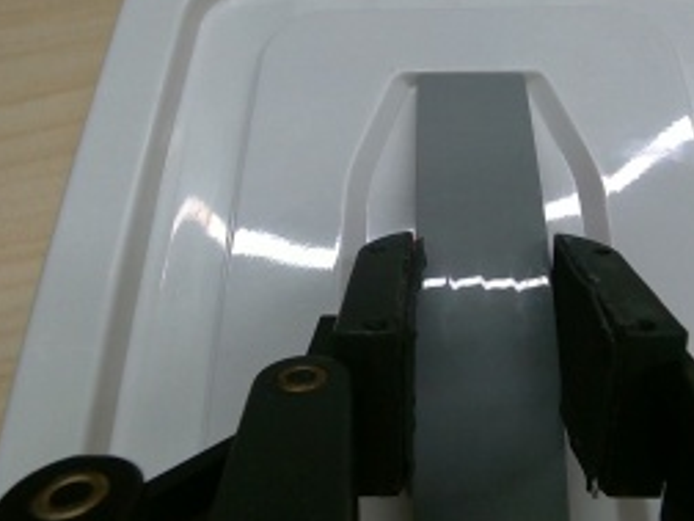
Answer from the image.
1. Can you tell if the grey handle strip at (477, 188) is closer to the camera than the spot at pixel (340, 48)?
yes
